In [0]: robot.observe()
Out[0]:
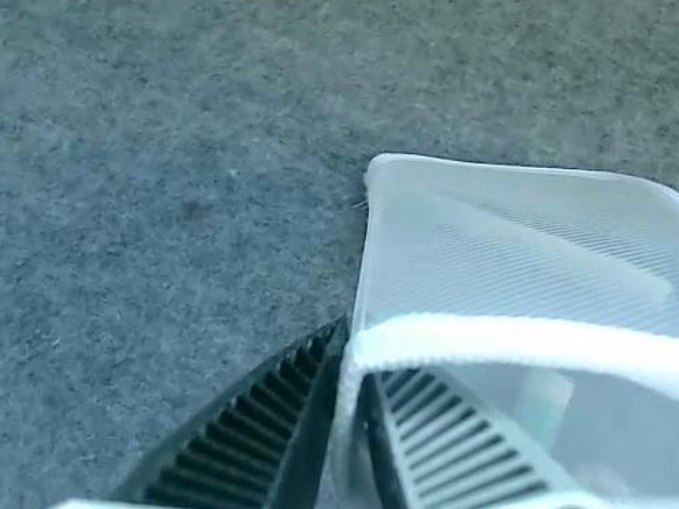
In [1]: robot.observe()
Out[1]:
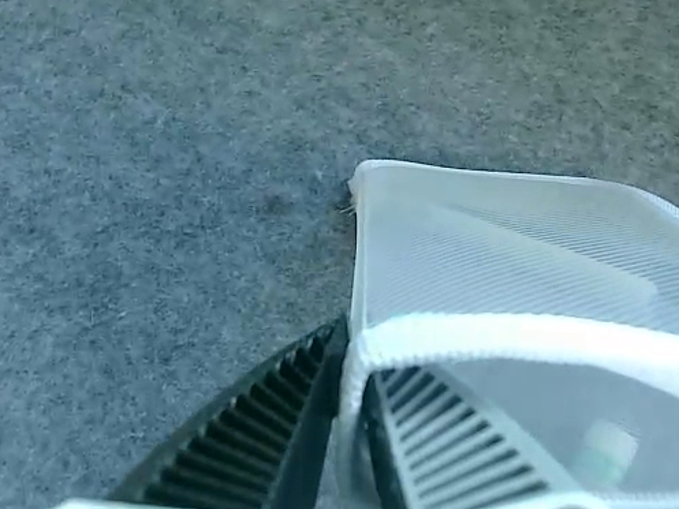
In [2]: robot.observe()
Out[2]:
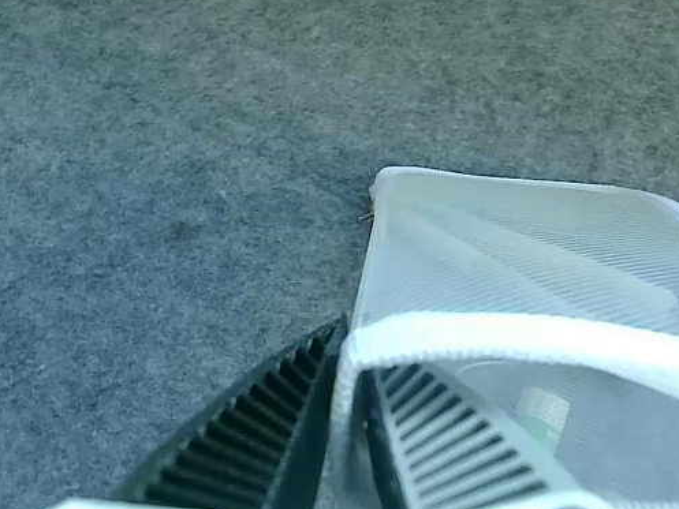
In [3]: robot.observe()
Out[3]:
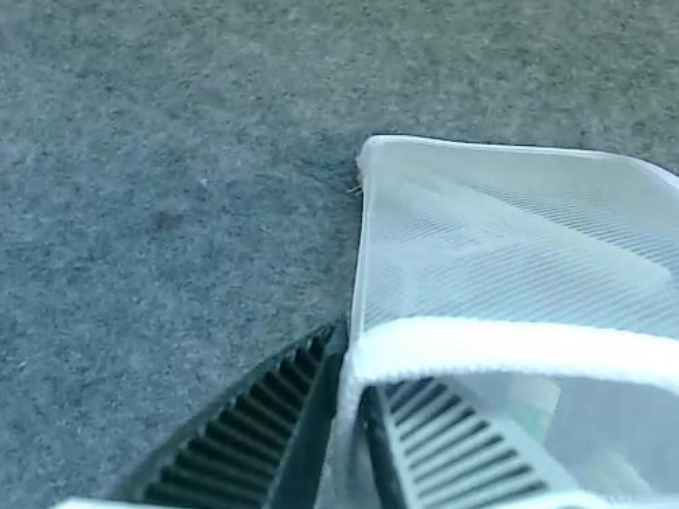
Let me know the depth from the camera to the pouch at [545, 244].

25.6cm

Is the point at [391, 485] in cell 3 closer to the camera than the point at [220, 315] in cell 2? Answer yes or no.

Yes

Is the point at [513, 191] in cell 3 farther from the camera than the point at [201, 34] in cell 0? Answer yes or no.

No

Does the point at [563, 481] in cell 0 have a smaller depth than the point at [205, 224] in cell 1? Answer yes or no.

Yes

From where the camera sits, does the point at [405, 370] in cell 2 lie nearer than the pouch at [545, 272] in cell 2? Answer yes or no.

Yes

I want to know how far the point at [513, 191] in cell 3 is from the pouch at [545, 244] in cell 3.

2.8cm

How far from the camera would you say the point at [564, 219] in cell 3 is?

26.1cm

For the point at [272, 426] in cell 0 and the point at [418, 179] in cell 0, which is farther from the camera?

The point at [418, 179] in cell 0

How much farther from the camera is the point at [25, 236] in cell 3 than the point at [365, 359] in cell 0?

17.7cm

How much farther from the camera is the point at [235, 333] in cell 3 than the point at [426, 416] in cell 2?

16.7cm

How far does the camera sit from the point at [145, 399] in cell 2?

26.7cm

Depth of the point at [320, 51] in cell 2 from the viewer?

33.3cm

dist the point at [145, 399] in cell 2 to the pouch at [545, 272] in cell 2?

17.8cm

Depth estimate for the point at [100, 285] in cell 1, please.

28.6cm

